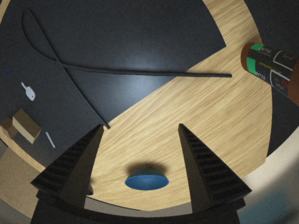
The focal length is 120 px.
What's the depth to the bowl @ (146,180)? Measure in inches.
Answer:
Close to 12.3 inches.
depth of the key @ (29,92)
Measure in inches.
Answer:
Depth: 5.7 inches.
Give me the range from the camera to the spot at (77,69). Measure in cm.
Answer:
About 13.4 centimeters from the camera.
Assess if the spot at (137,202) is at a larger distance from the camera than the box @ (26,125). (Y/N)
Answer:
Y
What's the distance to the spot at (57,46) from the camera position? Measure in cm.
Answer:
About 11.6 centimeters from the camera.
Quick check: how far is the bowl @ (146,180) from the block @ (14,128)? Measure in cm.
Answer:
approx 43.1 centimeters
